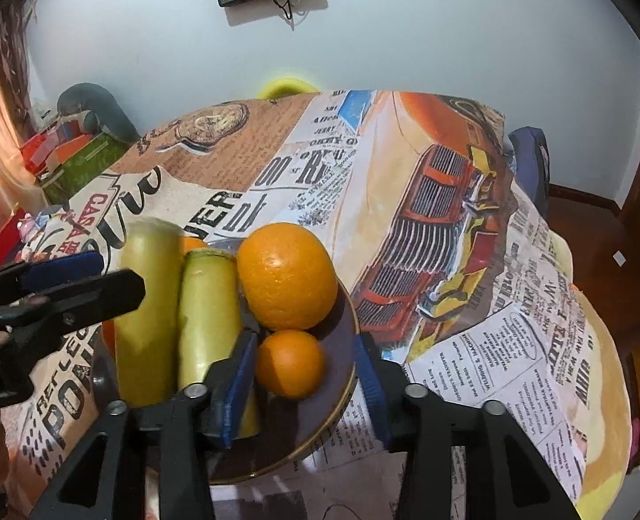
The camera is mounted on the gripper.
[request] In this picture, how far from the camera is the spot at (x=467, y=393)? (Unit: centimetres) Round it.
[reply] 13
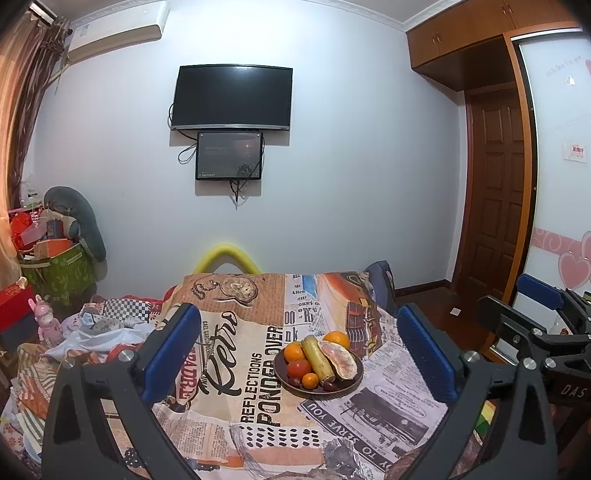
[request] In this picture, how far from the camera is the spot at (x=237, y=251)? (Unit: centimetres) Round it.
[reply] 151
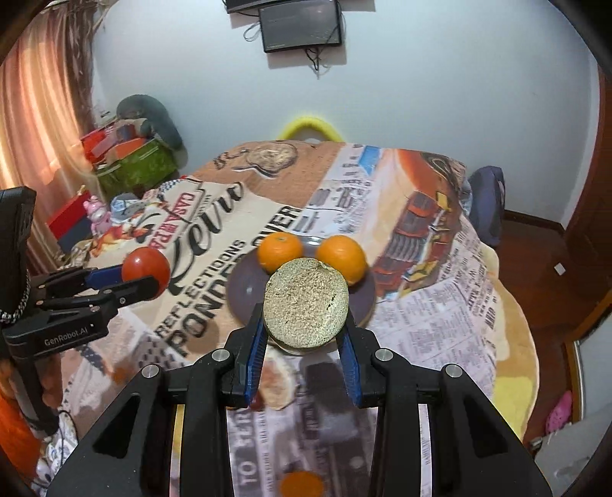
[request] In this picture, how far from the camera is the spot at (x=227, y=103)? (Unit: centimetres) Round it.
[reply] 117
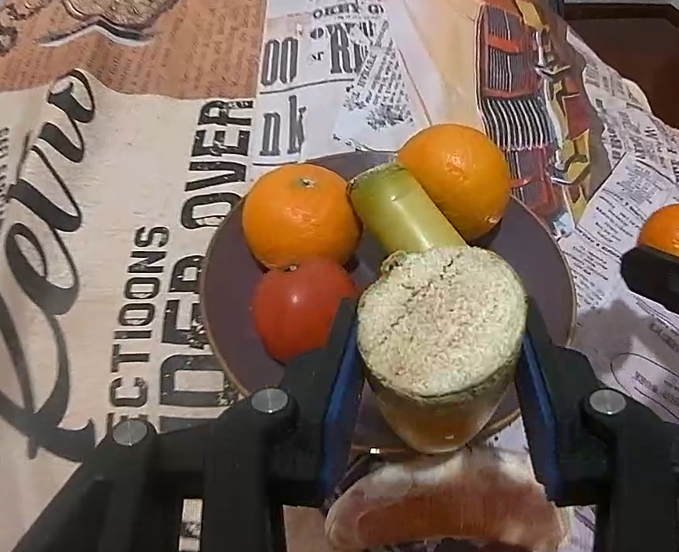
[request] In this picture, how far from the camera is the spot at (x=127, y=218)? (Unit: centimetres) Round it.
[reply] 29
